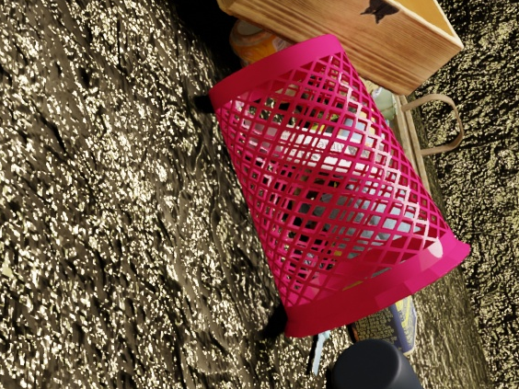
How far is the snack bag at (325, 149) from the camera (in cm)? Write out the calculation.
Edges: (248, 129), (389, 152)
Physical size ≈ 14.7 cm
Size in the image = √((389 − 248)² + (152 − 129)²) = 143 px
Focal length ≈ 840 px
Depth = focal length × physical size ÷ size in the image = 840 × 14.7 ÷ 143 = 86.3 cm
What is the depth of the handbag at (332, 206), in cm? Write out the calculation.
Edges: (344, 127), (344, 260)
Physical size ≈ 15.1 cm
Size in the image = 260 − 127 = 133 px
Depth = focal length × physical size ÷ size in the image = 840 × 15.1 ÷ 133 = 95.4 cm
